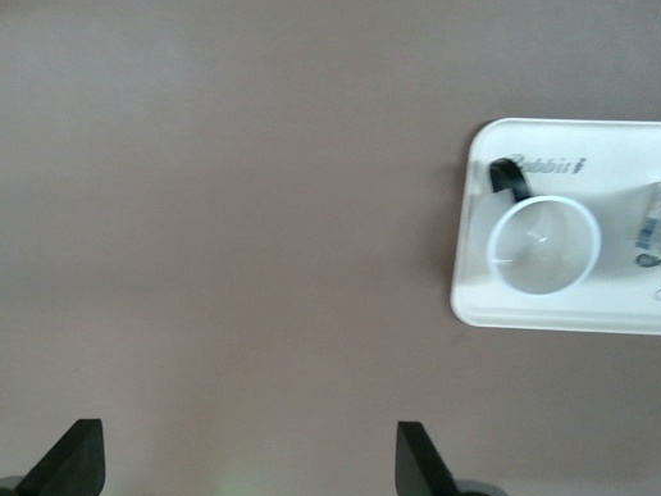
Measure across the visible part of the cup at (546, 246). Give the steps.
Actual span ≈ 12.2 cm
Edges: (479, 204), (589, 273)
Span in the image = √((589 - 479)² + (273 - 204)²) = 130 px
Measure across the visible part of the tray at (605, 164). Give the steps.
Actual span ≈ 22.3 cm
Edges: (568, 329), (574, 120)
Span in the image = √((574 - 568)² + (329 - 120)²) = 209 px
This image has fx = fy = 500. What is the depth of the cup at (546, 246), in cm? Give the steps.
Distance from the camera = focal length × actual span / span in the image = 500 × 12.2 / 130 = 46.9 cm
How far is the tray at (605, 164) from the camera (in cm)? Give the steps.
Distance from the camera = focal length × actual span / span in the image = 500 × 22.3 / 209 = 53.3 cm
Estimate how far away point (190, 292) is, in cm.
56.9
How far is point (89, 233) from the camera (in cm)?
55.8
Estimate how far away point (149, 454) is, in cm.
63.8
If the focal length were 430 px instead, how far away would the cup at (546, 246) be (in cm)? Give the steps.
Distance from the camera = focal length × actual span / span in the image = 430 × 12.2 / 130 = 40.4 cm
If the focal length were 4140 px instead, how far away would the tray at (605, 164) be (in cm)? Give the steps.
Distance from the camera = focal length × actual span / span in the image = 4140 × 22.3 / 209 = 441.7 cm
